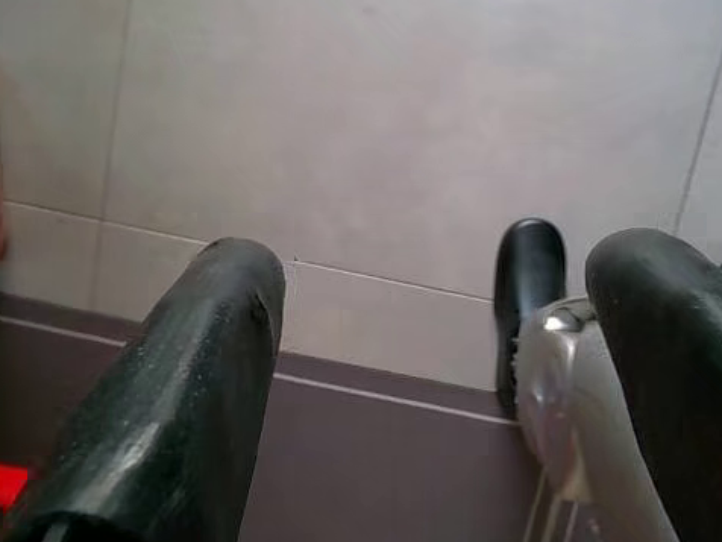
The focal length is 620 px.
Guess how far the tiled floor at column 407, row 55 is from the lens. 23.7 in
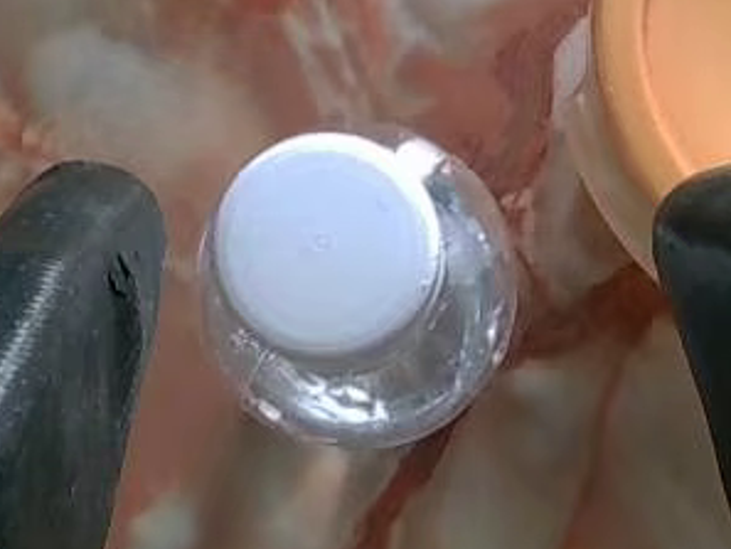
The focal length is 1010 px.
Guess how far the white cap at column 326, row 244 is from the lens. 4.5 in
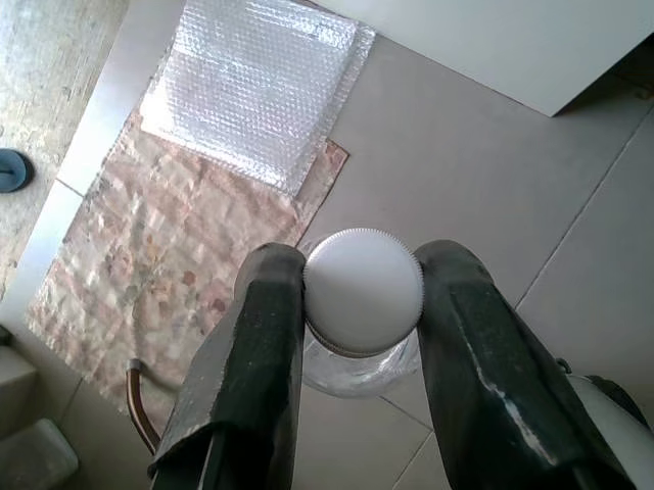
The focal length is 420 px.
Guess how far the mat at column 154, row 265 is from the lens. 29.5 in
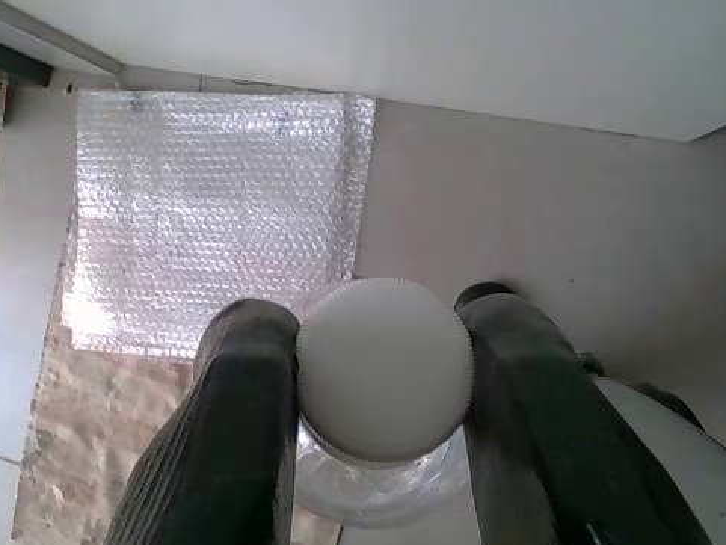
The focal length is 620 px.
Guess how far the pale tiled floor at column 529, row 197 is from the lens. 23.9 in
